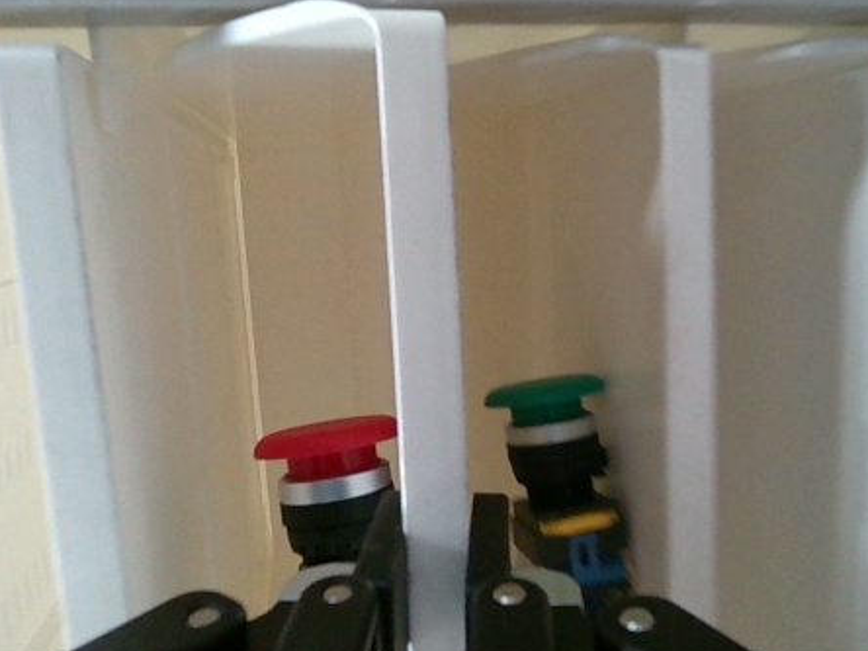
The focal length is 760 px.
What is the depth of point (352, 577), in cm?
12.3
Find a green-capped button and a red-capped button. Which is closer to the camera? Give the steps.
Green-capped button: at (538, 401), depth ≈ 23.7 cm
Red-capped button: at (325, 450), depth ≈ 18.8 cm
Depths: 18.8 < 23.7
Closer to the camera: red-capped button
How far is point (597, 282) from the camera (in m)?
0.230
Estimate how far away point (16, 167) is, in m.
0.136
